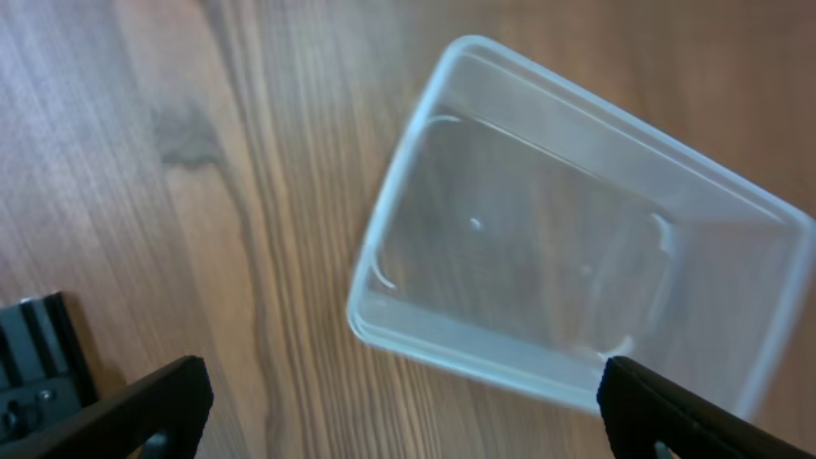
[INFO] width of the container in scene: 26 centimetres
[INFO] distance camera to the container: 36 centimetres
